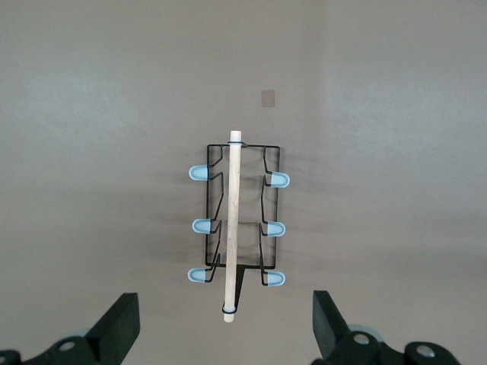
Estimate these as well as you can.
Measured only along the gripper's pointing direction, how far away from the fingertips is the rod near [236, 134]? About 21.0 centimetres.
